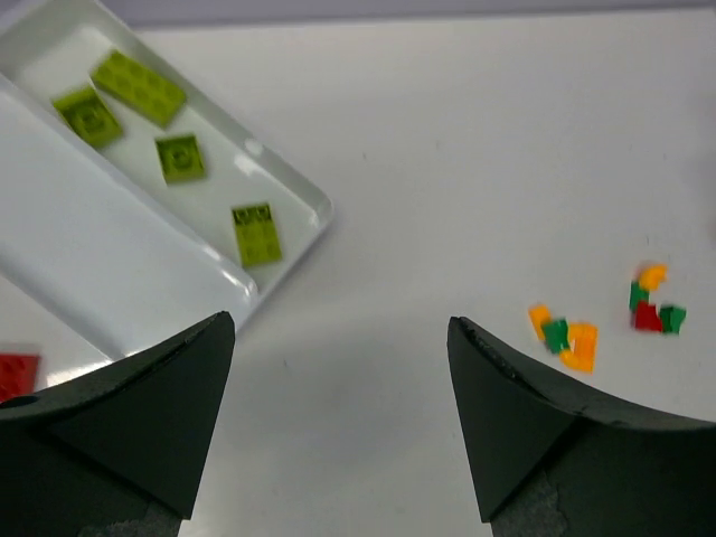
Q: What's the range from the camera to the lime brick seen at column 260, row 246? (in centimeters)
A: Approx. 35.1 centimeters
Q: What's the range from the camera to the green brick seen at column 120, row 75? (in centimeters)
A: Approx. 34.6 centimeters
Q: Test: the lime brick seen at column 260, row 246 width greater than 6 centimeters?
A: Nope
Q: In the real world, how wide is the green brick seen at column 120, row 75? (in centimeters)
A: Approx. 3.4 centimeters
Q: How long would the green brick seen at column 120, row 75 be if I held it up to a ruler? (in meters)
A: Approx. 0.068 meters
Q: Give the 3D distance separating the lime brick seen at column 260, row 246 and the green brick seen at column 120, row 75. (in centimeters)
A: Approx. 17.6 centimeters
